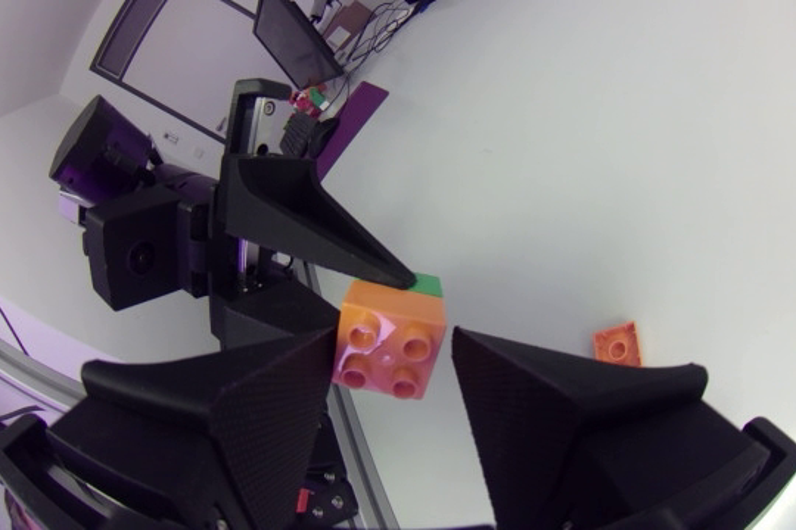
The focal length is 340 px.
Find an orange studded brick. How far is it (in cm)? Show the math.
Position in the image: (386, 342)
Opposite edges: (337, 329), (438, 351)
Apparent size = √((438 − 337)² + (351 − 329)²) = 103 px
Actual size ≈ 3.1 cm
Distance = focal length × actual size ÷ apparent size = 340 × 3.1 ÷ 103 = 10.2 cm
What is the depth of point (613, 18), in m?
0.288
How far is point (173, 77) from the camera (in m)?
2.112
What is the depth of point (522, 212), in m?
0.303
